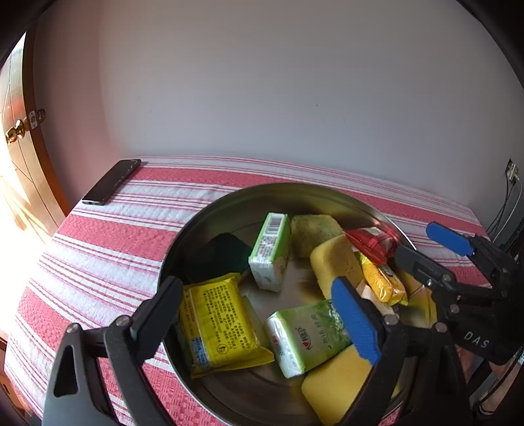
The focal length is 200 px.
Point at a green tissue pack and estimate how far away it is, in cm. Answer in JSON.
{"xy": [270, 252], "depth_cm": 17.3}
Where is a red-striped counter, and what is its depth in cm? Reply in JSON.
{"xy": [108, 236], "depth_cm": 23.6}
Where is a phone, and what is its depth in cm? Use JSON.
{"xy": [111, 182], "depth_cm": 31.8}
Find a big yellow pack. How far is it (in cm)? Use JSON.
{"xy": [219, 324], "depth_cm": 12.6}
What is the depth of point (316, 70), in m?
0.280
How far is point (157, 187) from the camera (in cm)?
32.3
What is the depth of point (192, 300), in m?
0.139
